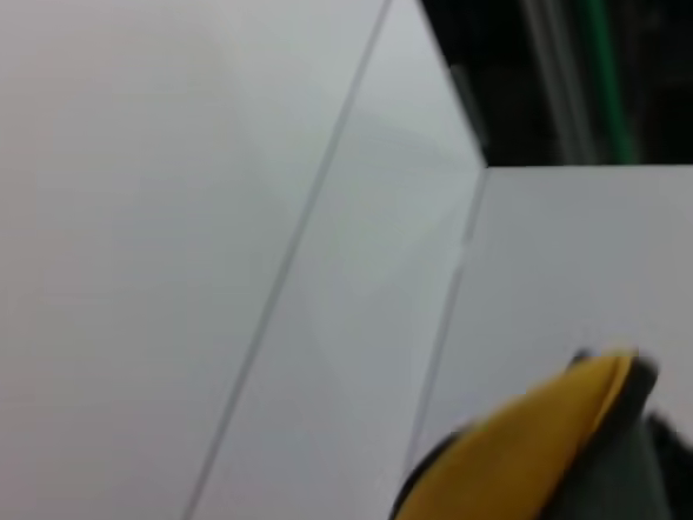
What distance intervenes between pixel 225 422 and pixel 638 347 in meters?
0.59

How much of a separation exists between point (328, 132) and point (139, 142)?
283 mm

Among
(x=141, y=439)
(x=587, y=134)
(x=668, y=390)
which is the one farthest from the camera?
(x=587, y=134)

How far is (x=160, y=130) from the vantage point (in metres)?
0.58

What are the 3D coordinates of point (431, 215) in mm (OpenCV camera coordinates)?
(124, -65, 1051)

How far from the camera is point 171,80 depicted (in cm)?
59.1

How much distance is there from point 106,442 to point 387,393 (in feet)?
1.53

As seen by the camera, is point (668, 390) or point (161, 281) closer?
point (161, 281)

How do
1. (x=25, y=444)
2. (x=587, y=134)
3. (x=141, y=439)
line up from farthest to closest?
(x=587, y=134), (x=141, y=439), (x=25, y=444)

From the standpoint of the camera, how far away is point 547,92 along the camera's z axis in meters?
2.87

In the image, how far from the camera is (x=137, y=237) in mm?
563

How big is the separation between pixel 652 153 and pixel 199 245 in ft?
10.47

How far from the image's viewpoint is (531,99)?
122.59 inches

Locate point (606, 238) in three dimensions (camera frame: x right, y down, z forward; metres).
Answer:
(0.388, -0.032, 1.088)

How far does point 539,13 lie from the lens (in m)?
2.64

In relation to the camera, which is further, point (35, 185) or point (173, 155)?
point (173, 155)

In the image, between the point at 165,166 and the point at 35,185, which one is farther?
the point at 165,166

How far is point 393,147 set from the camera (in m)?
0.94

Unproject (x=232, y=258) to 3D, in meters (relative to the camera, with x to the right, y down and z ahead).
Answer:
(-0.106, -0.002, 0.663)

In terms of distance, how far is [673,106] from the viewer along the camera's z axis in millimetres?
3197

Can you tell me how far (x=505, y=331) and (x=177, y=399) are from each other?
1.936 feet

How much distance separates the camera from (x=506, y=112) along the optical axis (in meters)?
3.21

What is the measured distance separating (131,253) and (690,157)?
3.32 metres
